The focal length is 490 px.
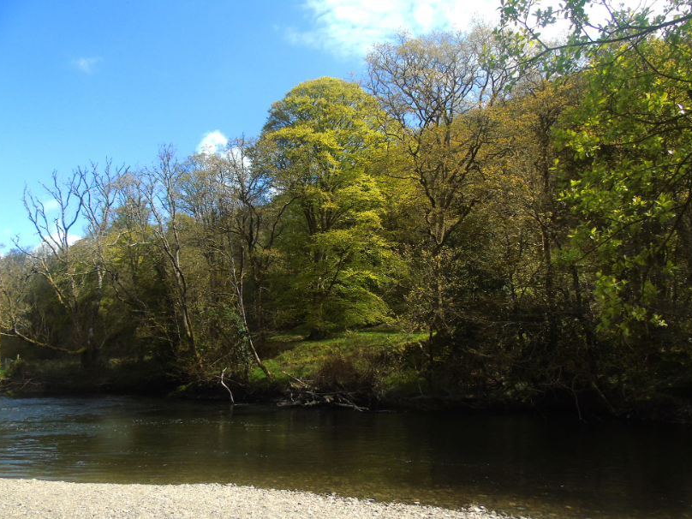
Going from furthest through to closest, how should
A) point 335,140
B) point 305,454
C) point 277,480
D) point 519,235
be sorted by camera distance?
1. point 335,140
2. point 519,235
3. point 305,454
4. point 277,480

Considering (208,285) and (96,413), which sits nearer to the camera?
(96,413)

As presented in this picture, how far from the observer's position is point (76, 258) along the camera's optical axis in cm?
3142

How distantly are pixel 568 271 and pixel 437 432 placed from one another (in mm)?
7288

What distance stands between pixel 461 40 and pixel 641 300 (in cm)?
1988

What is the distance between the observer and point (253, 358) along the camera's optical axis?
83.5 ft

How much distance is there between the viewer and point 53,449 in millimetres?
13906

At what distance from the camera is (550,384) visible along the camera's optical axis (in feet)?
57.1

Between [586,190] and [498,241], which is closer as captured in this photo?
[586,190]

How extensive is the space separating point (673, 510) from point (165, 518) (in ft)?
27.8

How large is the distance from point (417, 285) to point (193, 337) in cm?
1317

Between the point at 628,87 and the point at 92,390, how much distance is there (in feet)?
105

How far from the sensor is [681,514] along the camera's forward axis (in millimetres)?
8292

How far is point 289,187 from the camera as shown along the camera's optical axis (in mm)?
28206

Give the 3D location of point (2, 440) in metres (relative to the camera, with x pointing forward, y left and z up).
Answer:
(15.31, 10.69, -5.63)

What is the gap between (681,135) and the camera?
827 cm

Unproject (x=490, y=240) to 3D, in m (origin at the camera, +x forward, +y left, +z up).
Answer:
(20.32, -5.96, 0.80)

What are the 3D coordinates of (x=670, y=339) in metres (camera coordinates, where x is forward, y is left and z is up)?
(14.82, -9.76, -2.41)

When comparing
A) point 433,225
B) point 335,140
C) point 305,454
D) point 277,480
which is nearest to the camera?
point 277,480

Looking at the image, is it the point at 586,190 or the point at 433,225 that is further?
the point at 433,225

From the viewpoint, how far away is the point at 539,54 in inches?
272

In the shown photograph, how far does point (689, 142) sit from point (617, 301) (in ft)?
9.60

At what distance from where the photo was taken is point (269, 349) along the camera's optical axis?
27598 millimetres
